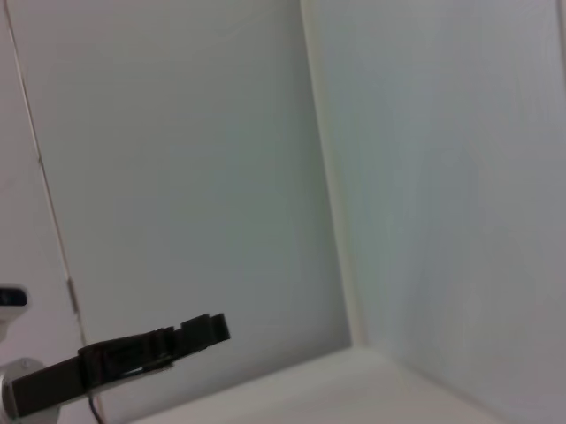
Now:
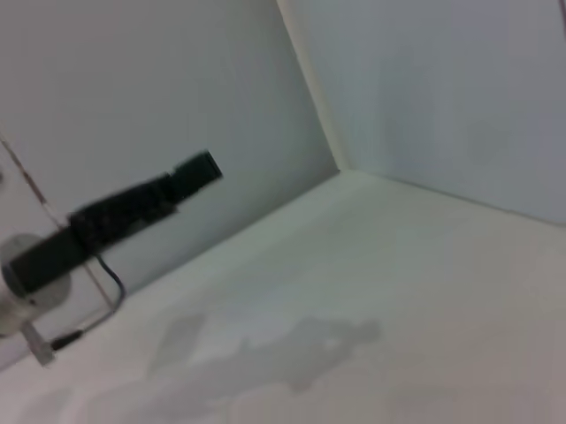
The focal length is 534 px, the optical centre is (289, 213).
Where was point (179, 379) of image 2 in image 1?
out of view
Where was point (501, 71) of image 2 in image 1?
[528, 294]
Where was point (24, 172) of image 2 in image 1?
[68, 280]
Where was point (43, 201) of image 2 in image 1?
[77, 312]
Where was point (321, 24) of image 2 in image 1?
[366, 211]
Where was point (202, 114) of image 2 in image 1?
[241, 262]
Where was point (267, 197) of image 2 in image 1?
[279, 353]
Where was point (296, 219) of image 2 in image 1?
[304, 383]
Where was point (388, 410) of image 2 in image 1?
out of view
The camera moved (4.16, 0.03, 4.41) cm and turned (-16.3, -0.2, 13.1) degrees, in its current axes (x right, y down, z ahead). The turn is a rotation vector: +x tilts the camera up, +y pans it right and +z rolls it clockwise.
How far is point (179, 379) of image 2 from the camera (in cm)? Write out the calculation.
Match in image 1: out of view, so can't triangulate
Estimated depth ≈ 52.1 cm
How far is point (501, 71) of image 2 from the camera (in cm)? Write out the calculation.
Match in image 1: (528, 294)
Lens distortion: small
Without the rotation = (528, 294) rotated by (16.3, 0.2, -13.1) degrees = (528, 85)
Disparity in x = 528 − 501 = 27 px
Pixels from centre = 528 − 289 = 239 px
Depth = (focal length × move right − pixels from centre × move ahead) / disparity = (534 × 4.16 − 239 × 4.41) / 27 = (2221.44 − 1053.99) / 27 = 1167.45 / 27 = 43.2 cm
